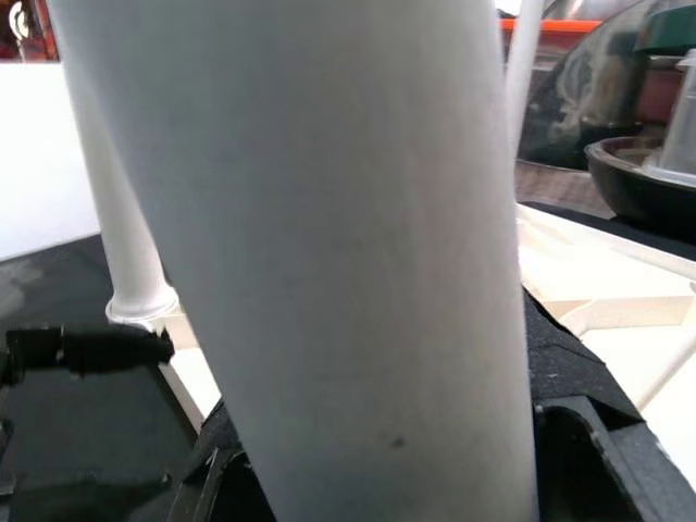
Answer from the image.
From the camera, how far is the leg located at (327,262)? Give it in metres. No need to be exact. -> 0.05
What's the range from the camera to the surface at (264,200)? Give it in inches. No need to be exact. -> 2
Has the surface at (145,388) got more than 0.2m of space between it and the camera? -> yep
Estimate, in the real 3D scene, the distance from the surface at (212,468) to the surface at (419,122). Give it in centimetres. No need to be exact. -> 5
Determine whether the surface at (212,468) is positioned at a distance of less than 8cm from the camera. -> yep
